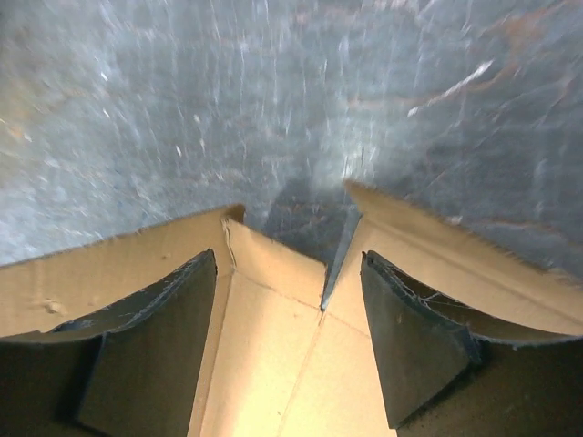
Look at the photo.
What is the separation between the fingertips and the cardboard at (288, 370)? Use metres. Reply in plain English.

Estimated at 0.111 m.

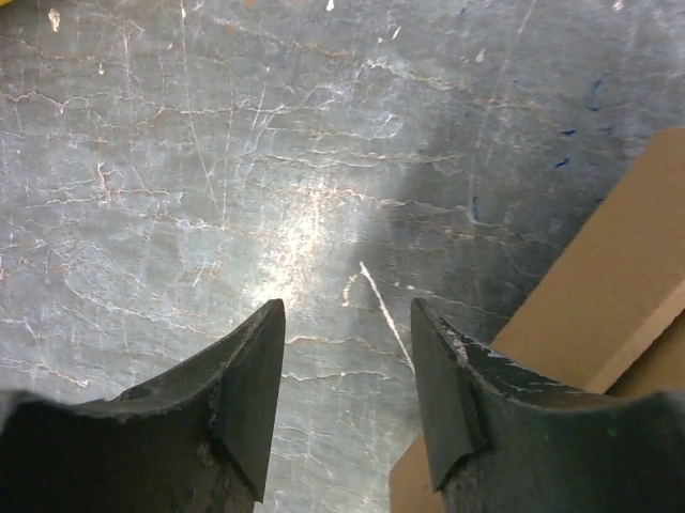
What is the separation between the fingertips and the box at (595, 328)? Use metres. Reply in plain English.

Estimated at 0.082 m.

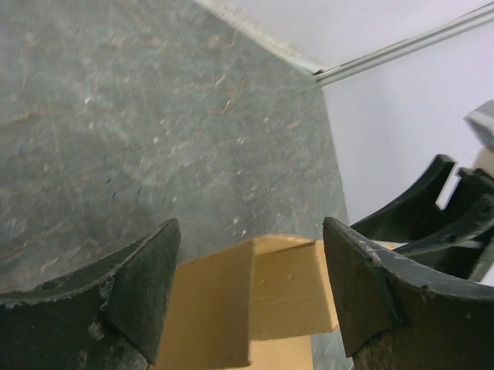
What is the separation between the fingertips and the cardboard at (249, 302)? Use metres. Reply in plain English.

Estimated at 0.040 m.

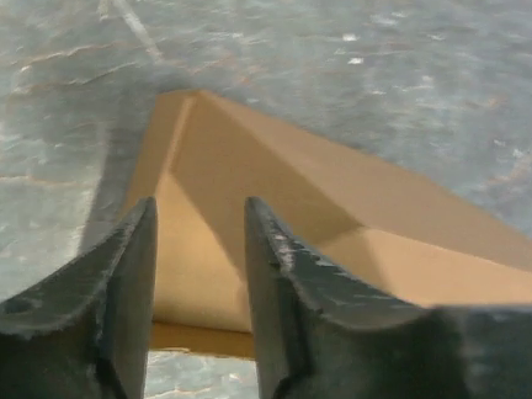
What is the separation between the fingertips and the cardboard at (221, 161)? Use metres. Reply in plain English.

Estimated at 0.135 m.

